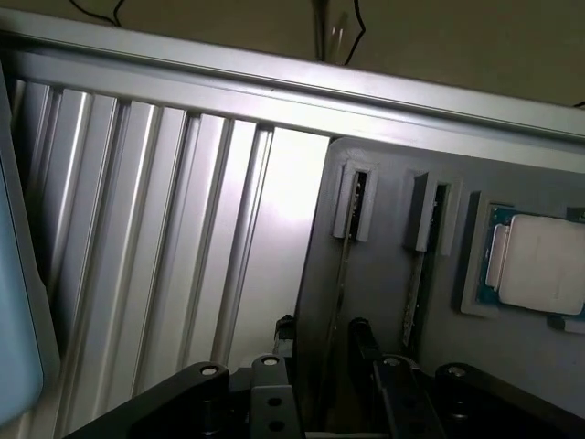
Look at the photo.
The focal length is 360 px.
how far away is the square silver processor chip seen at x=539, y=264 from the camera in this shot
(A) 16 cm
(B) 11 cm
(A) 16 cm
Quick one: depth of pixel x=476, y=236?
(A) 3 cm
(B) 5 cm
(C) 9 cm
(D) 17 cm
(D) 17 cm
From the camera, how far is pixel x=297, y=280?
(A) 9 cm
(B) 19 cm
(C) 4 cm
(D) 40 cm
(B) 19 cm
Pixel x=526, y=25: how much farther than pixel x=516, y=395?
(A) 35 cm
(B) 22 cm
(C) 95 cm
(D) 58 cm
(C) 95 cm
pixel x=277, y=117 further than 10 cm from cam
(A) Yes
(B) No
(A) Yes
